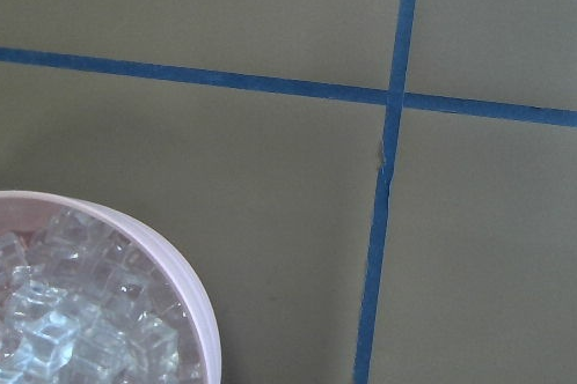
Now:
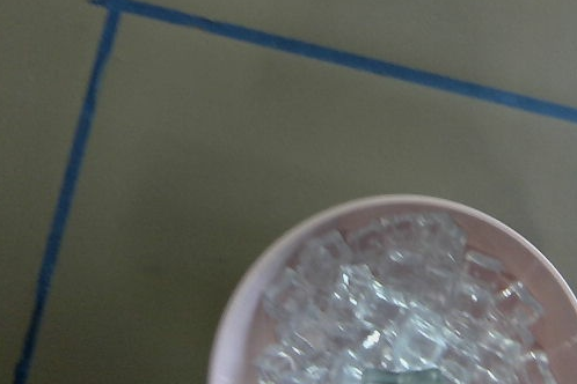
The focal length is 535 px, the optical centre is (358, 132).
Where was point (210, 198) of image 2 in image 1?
out of view
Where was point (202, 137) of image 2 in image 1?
out of view
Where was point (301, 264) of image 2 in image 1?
out of view
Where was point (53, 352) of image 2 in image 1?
out of view
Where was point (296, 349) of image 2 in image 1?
out of view
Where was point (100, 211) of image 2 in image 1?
out of view
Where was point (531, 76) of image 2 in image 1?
[236, 50]
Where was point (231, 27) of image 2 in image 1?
out of view
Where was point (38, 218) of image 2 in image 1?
out of view
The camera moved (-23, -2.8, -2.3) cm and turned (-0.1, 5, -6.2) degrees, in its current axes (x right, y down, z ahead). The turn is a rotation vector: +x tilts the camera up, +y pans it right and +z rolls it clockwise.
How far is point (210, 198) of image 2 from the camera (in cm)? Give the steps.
In image 1: out of view, so can't triangulate
Depth by eye: about 37.2 cm
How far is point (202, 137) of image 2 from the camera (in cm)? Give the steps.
In image 1: out of view, so can't triangulate
Depth by eye: about 37.4 cm
